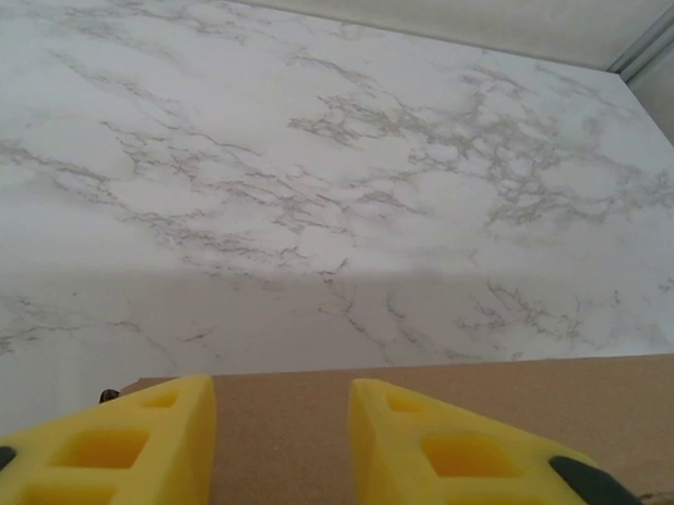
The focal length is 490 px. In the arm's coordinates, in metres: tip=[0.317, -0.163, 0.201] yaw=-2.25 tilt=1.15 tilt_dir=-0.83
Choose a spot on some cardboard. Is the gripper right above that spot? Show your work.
Cardboard: pixel (282, 495)
Spot straight below the gripper: (250, 432)
Gap right in the image ≈ 0.007 m
Gap up in the image ≈ -0.014 m
Image right, in the arm's axes = (cos(yaw), sin(yaw)) = (cos(-2.25), sin(-2.25)) = (-0.628, -0.778)
Image up, in the arm's axes = (-sin(yaw), cos(yaw)) = (0.778, -0.628)
Move = gap right · image right + gap up · image up = 0.007 · (-0.628, -0.778) + (-0.014) · (0.778, -0.628) = (-0.015, 0.003) m
New position = tip + move = (0.317, -0.163) + (-0.015, 0.003) = (0.302, -0.160) m
Length of the move = √((-0.015)² + 0.003²) = 0.015 m
Lined up (within 0.02 m)? 0.015 < 0.02, so yes
